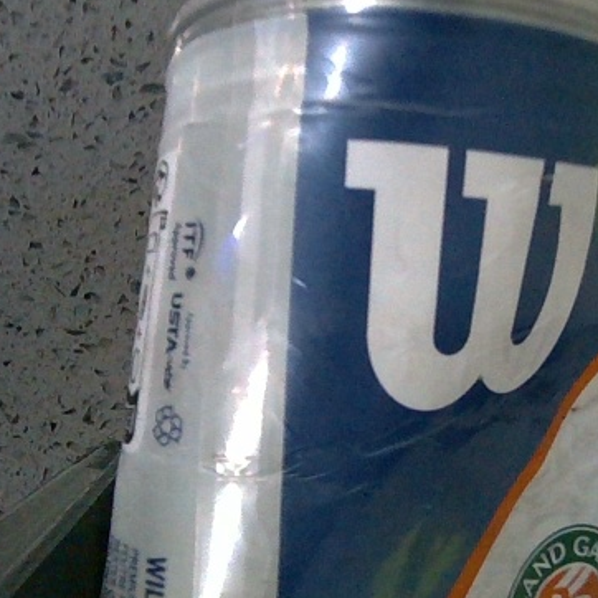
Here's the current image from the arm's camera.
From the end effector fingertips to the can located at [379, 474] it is 3 centimeters.
